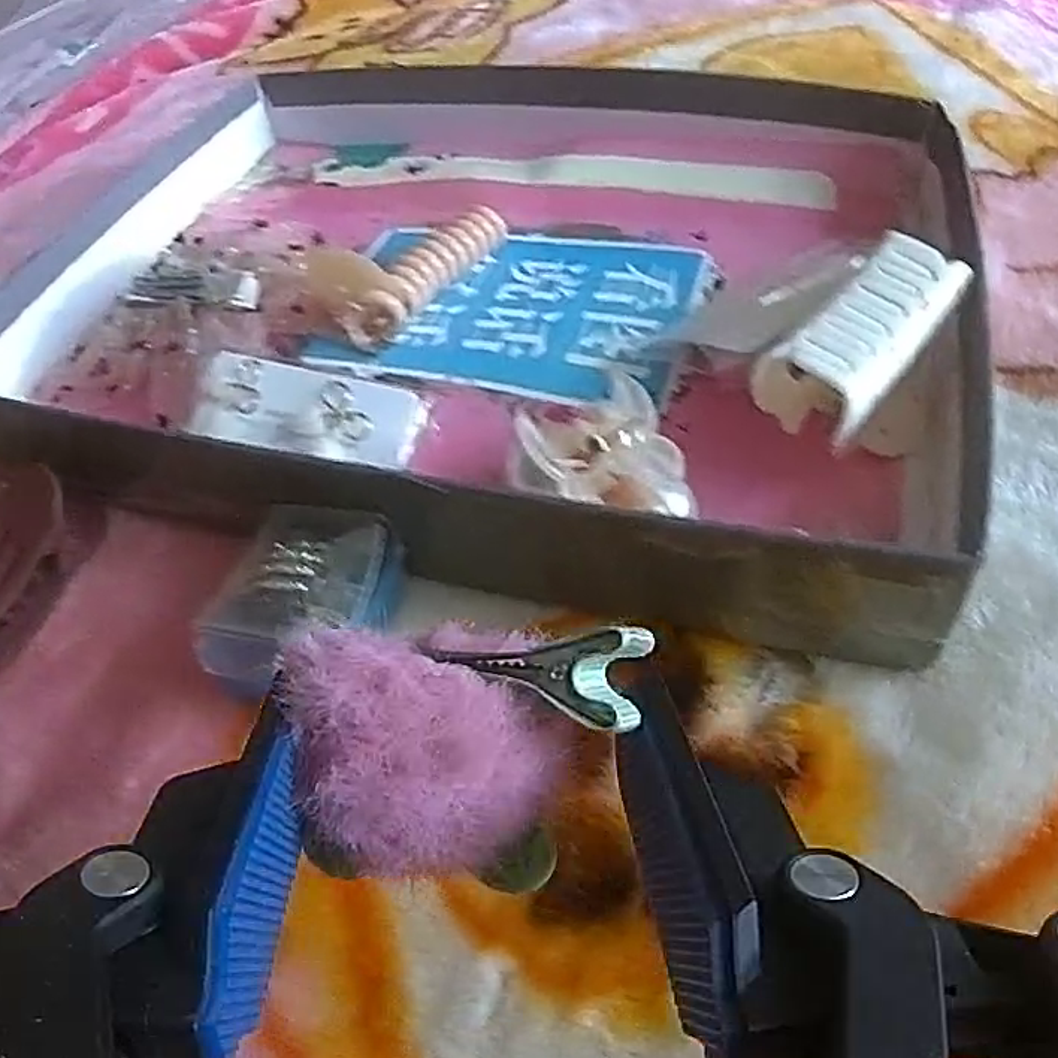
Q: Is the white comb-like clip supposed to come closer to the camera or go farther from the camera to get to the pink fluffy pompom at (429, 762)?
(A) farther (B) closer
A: (B) closer
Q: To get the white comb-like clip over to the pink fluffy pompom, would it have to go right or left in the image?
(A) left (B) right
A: (A) left
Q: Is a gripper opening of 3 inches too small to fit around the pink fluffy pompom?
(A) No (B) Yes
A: (A) No
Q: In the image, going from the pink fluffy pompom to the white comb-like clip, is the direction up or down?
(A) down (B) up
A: (B) up
